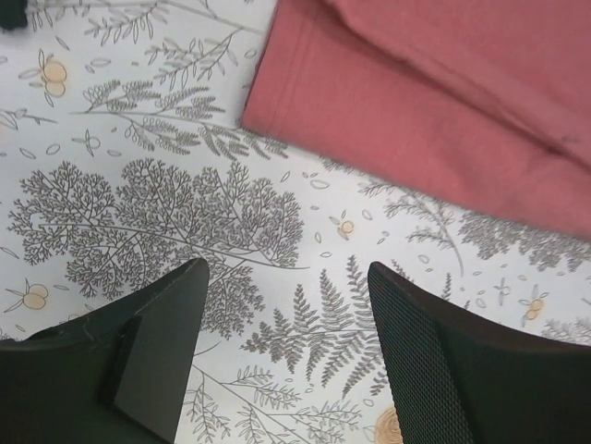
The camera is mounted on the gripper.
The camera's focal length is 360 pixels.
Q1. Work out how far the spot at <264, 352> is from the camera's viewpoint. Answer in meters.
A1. Estimated at 0.229 meters.

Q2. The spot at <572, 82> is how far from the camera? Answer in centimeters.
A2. That's 22.5 centimeters.

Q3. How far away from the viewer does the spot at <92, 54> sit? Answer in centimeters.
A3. 17.7 centimeters, roughly.

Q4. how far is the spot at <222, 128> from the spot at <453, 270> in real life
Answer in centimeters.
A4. Around 17.5 centimeters, point to point.

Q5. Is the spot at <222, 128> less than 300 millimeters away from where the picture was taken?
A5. yes

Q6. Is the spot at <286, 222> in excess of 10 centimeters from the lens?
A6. yes

